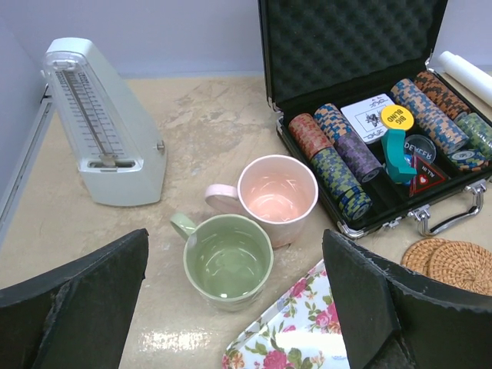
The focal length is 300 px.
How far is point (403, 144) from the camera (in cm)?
43.2
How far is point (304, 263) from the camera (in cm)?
37.5
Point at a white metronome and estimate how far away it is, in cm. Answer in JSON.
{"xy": [118, 147], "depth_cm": 34.7}
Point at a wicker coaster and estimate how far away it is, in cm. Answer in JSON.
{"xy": [458, 264], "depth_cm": 36.1}
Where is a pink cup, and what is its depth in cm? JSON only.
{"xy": [275, 192], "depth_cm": 40.3}
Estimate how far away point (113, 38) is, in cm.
51.8
